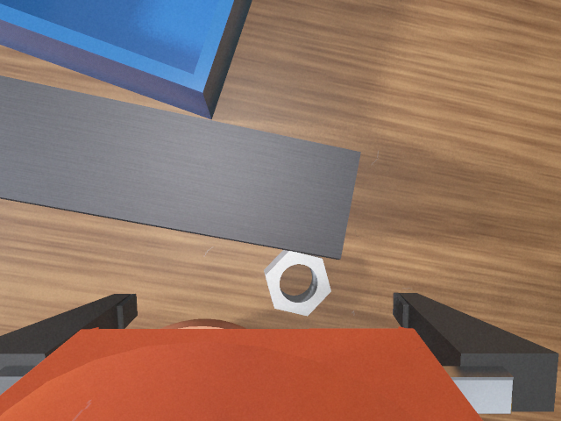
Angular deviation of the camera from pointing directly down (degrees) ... 6
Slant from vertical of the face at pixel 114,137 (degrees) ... 90
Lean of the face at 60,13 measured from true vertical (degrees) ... 90
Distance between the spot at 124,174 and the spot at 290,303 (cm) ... 12
